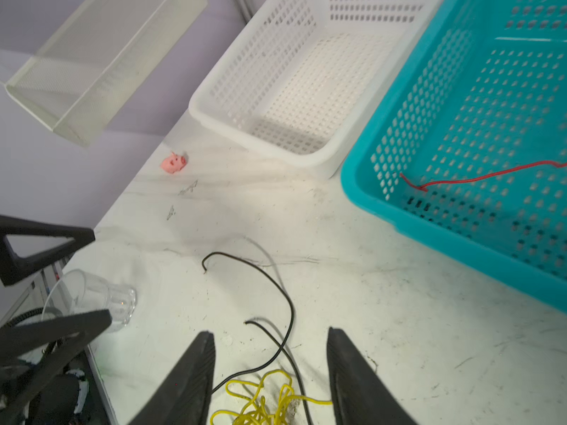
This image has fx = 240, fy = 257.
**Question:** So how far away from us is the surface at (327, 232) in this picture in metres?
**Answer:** Approximately 0.315 m.

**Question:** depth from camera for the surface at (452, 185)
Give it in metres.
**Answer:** It's roughly 0.283 m from the lens.

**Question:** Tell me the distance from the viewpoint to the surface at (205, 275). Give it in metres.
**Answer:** 0.355 m, roughly.

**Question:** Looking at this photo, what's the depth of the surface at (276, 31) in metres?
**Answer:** Roughly 0.411 m from the viewpoint.

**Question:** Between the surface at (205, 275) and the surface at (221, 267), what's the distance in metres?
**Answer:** That's roughly 0.030 m.

